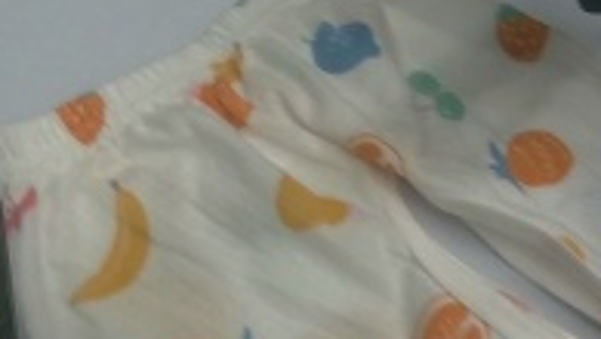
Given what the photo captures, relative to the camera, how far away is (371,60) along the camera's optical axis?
0.28 meters

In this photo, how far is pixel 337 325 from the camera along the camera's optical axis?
205 mm

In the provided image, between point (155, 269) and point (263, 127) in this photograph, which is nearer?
point (155, 269)

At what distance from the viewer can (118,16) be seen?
0.29 metres

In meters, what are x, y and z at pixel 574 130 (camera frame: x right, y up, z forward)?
(0.115, 0.016, 0.285)

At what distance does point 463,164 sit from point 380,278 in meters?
0.07

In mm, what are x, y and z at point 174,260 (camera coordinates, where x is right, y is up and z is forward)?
(-42, -30, 217)

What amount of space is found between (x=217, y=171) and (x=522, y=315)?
0.374 feet

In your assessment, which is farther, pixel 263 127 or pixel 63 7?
pixel 63 7

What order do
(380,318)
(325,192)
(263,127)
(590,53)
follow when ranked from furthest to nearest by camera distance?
(590,53) → (263,127) → (325,192) → (380,318)

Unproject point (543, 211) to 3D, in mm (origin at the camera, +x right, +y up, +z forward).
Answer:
(92, -16, 256)

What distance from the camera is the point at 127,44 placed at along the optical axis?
0.914 feet

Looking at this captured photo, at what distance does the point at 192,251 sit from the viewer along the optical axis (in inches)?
8.62

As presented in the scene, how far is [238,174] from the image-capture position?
237 mm

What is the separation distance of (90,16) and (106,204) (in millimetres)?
99

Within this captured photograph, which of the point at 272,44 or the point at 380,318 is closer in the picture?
the point at 380,318

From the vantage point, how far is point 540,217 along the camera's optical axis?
25.3 centimetres

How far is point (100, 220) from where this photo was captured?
22.4cm

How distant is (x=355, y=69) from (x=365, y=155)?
50 mm

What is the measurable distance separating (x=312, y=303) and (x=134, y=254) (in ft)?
0.20

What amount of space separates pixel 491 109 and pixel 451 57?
0.03 meters

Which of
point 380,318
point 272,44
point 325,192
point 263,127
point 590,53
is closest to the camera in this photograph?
point 380,318

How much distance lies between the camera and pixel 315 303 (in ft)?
0.68
